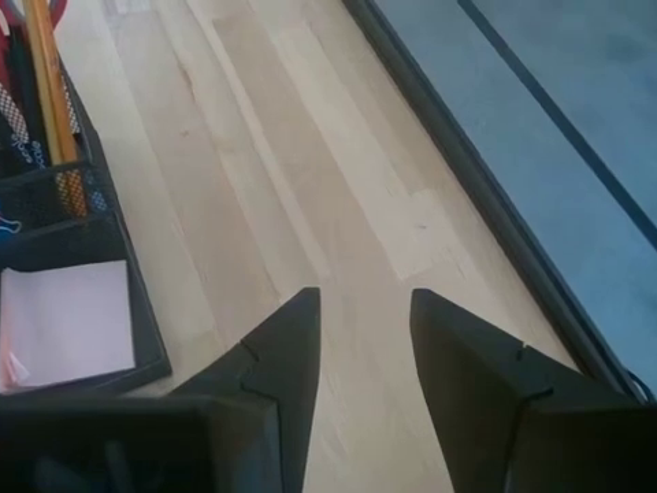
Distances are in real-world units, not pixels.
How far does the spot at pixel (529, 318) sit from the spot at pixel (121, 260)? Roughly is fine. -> Just about 30 centimetres.
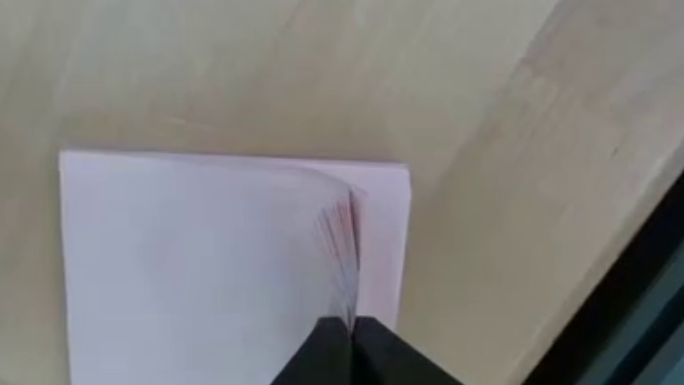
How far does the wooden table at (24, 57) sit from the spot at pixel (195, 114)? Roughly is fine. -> Just about 4 centimetres.
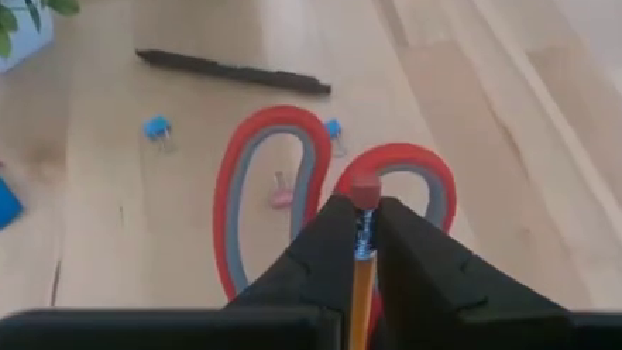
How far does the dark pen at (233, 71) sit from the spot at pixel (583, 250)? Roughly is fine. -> Just about 25 centimetres.
